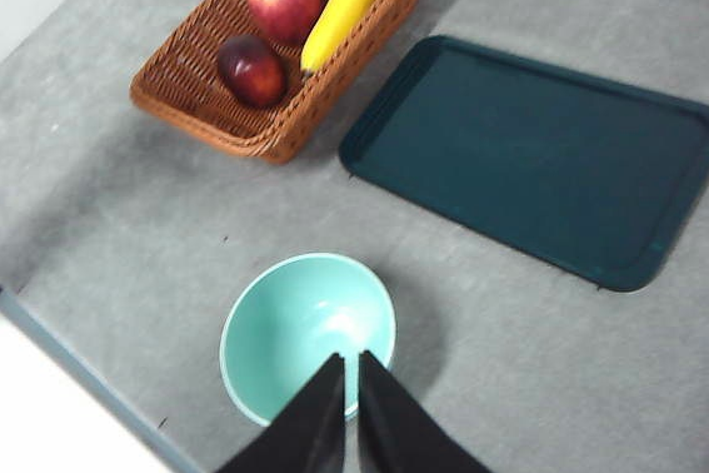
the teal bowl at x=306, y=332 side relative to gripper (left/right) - Left.
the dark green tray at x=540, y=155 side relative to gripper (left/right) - Right.
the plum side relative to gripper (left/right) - Left.
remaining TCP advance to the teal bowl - 26.2 cm.
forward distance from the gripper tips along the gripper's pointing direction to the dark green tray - 32.0 cm.
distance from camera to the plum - 49.9 cm.
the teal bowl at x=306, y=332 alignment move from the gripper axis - Left 3.2 cm / down 14.8 cm.
